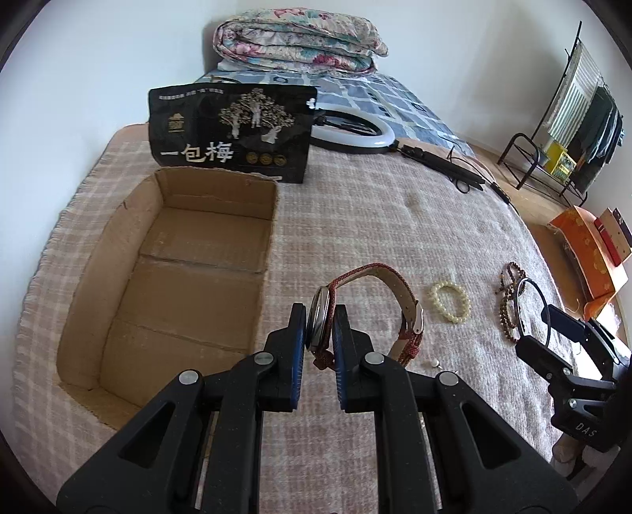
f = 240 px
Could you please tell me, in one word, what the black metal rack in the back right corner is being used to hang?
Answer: Clothes
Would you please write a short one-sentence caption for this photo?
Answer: Robot grippers work over a cloth-covered surface with an open cardboard box, a watch and some bracelets.
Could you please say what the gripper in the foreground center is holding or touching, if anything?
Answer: A watch with a reddish-brown strap
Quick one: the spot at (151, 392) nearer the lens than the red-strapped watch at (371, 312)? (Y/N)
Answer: Y
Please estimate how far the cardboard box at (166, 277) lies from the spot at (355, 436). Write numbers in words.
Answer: Two hundred forty-one millimetres
